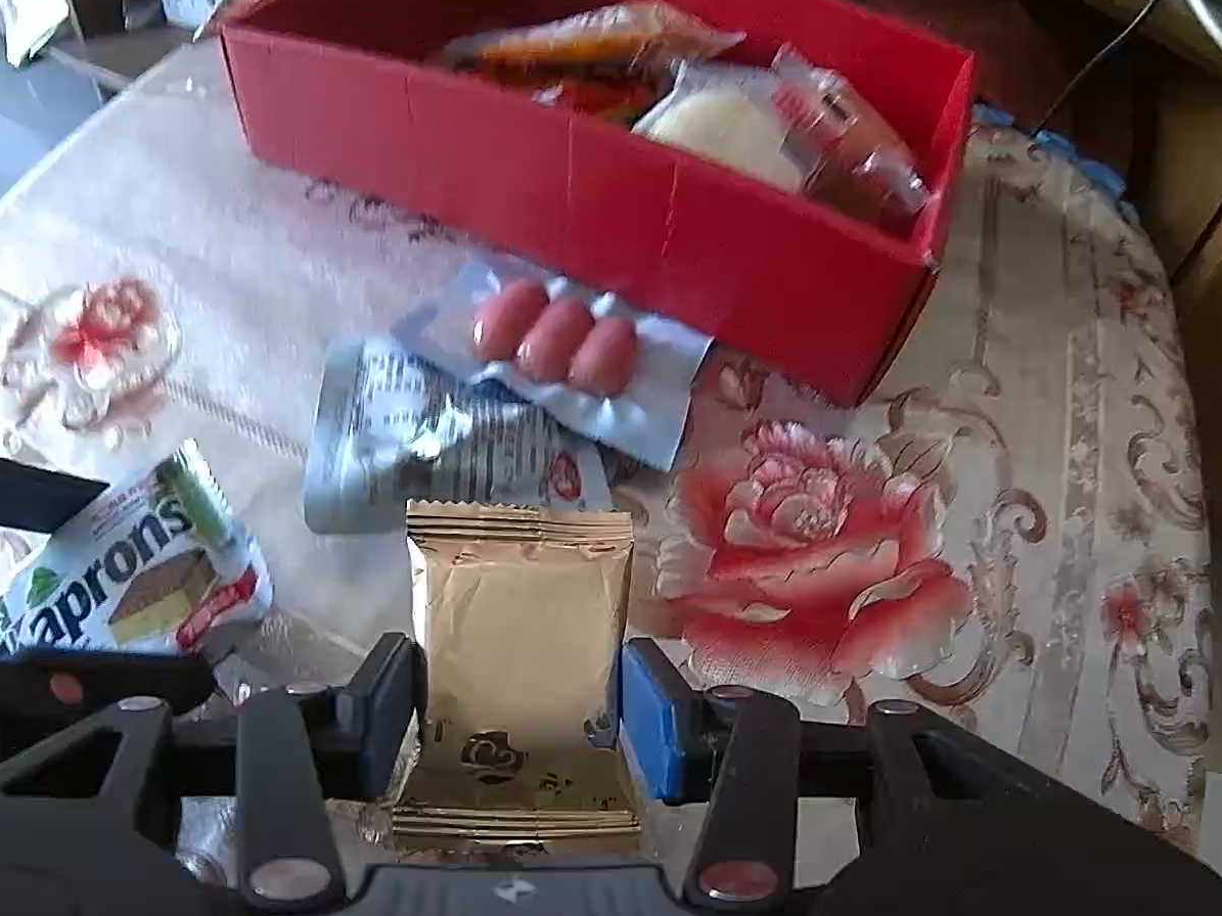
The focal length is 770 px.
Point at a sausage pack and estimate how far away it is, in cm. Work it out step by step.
Pixel: (611, 369)
Opposite edges: (444, 294), (689, 405)
Span in pixels = sqrt((689 - 444)^2 + (405 - 294)^2) = 269 px
Real span: about 8.7 cm
Distance from the camera = focal length * real span / span in pixels = 770 * 8.7 / 269 = 24.9 cm
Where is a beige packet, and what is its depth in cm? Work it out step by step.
Pixel: (519, 590)
Opposite edges: (514, 841), (527, 507)
Span in pixels = sqrt((527 - 514)^2 + (841 - 507)^2) = 334 px
Real span: about 6.0 cm
Distance from the camera = focal length * real span / span in pixels = 770 * 6.0 / 334 = 13.8 cm
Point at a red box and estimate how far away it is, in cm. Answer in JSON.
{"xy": [338, 92], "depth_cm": 25.4}
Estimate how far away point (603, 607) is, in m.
0.135
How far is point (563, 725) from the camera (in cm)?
13.0
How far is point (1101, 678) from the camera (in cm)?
18.5
